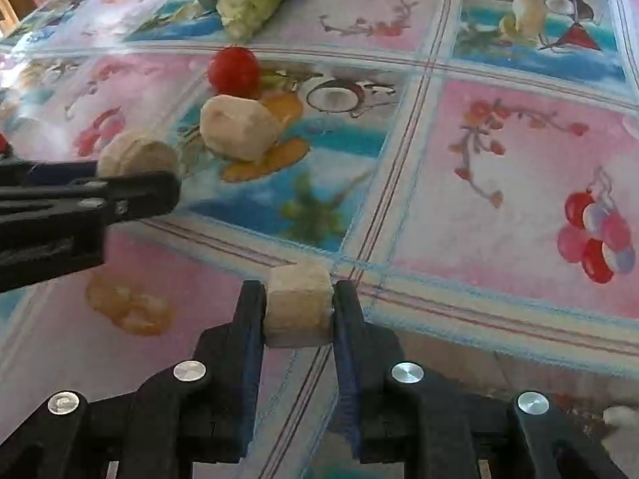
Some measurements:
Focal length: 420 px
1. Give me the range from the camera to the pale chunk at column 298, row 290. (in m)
0.107 m
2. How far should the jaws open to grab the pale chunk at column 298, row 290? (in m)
0.017 m
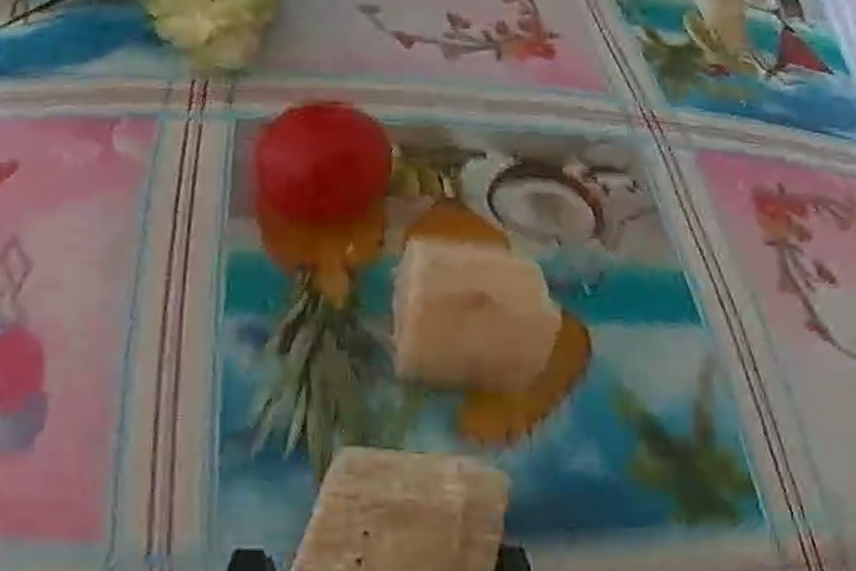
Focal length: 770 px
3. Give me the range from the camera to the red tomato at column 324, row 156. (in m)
0.171 m
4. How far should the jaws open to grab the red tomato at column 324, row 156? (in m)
0.032 m
